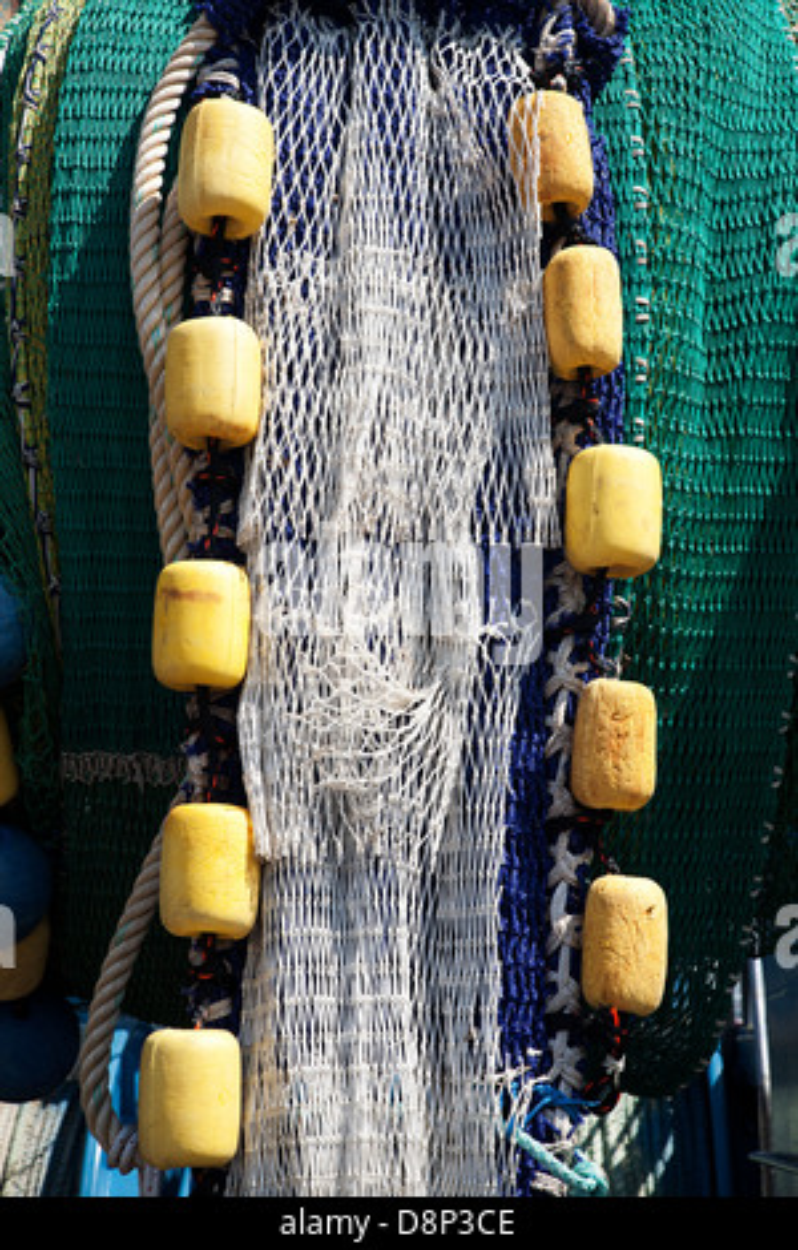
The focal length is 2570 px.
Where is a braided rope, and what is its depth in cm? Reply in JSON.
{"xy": [176, 522], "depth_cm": 253.9}
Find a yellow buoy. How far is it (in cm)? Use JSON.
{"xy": [626, 945], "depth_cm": 243.4}
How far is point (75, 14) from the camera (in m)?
2.836
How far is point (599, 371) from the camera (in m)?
2.527
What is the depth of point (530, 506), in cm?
251.4
